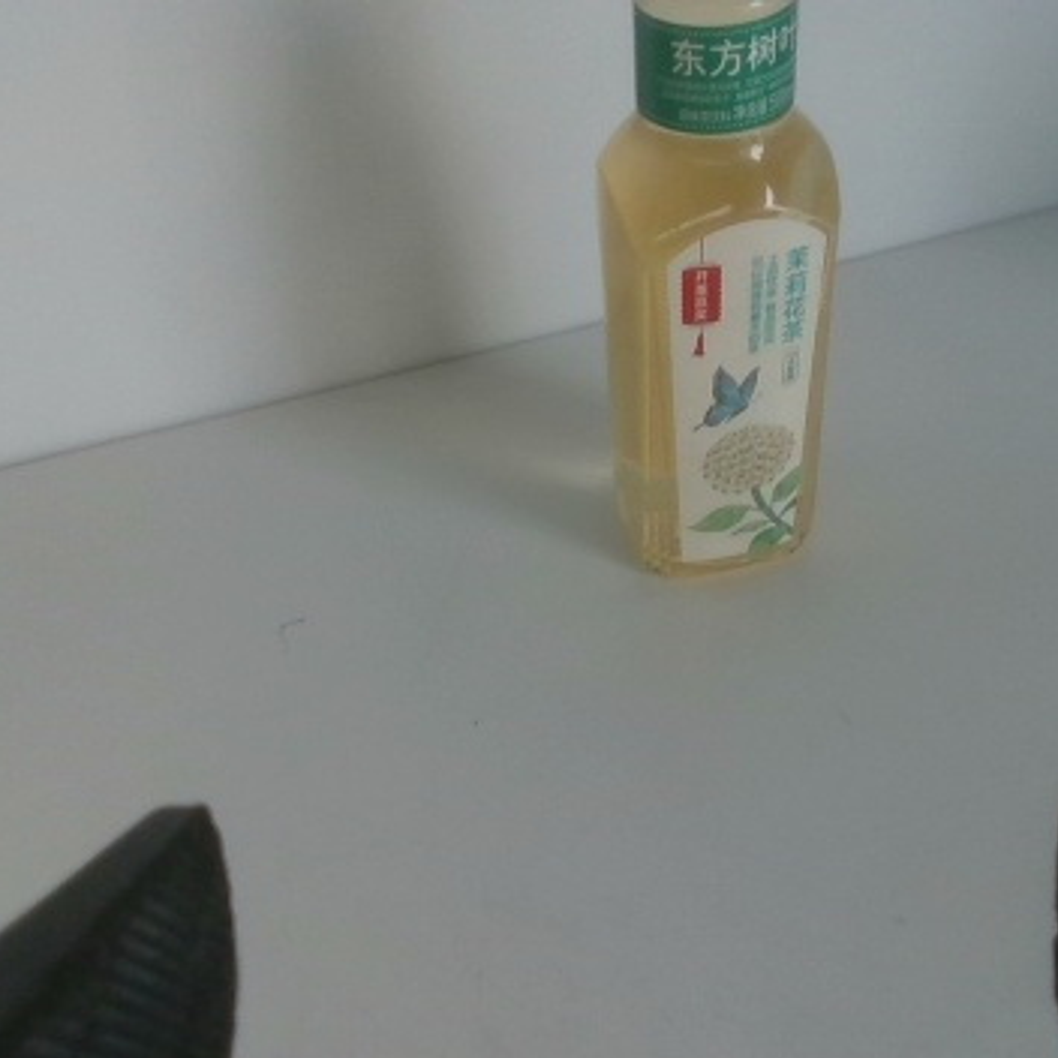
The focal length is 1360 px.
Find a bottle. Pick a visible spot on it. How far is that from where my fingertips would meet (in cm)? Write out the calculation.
Where the fingertips would meet: at (667, 875), depth ≈ 11.9 cm
Bottle: at (713, 166), depth ≈ 33.0 cm
Ahead = object depth − fingertip depth = 33.0 − 11.9 = 21.1 cm
Right of the fingertips ≈ 1.8 cm
Down from the fingertips ≈ -12.1 cm
Total distance = √(ahead² + right² + down²) = √(21.1² + 1.8² + (-12.1)²) = 24.4 cm
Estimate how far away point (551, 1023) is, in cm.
32.2
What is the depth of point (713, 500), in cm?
40.0
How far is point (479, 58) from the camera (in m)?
0.447
